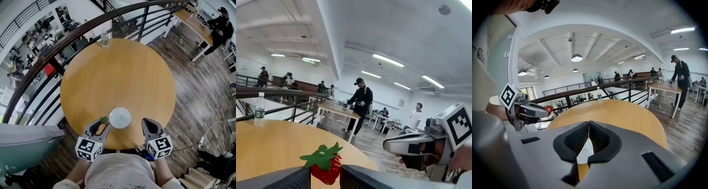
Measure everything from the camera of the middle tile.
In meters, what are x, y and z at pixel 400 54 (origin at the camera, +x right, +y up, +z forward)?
(2.008, 1.727, 4.426)

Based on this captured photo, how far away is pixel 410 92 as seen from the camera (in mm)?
6919

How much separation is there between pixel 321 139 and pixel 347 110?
6.164 ft

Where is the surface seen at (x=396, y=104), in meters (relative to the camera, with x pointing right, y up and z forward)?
(2.782, -0.596, 6.665)

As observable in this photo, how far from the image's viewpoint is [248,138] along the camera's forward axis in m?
0.275

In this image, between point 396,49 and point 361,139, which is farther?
point 396,49

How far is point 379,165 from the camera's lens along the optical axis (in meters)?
2.008

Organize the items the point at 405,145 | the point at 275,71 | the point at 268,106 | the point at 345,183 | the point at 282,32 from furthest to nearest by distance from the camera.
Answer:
the point at 275,71 → the point at 282,32 → the point at 268,106 → the point at 405,145 → the point at 345,183

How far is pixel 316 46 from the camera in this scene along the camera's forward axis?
5085mm

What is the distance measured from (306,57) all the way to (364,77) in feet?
12.118

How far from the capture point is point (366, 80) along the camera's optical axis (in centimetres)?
642.0

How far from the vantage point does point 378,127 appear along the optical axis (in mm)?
5409

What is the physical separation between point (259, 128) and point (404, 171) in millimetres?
2906

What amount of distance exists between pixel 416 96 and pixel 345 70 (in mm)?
4893

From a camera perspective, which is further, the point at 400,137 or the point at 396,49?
the point at 396,49

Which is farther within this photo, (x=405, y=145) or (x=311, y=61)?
(x=311, y=61)

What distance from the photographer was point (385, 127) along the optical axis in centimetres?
504.0

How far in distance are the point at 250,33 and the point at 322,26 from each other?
5.478m

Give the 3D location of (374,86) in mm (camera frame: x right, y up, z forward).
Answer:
(1271, 481, 6495)

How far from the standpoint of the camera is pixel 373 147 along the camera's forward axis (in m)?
2.846

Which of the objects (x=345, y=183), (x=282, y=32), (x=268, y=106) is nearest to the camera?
(x=345, y=183)

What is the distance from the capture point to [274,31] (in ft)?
12.052

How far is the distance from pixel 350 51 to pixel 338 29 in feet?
8.465
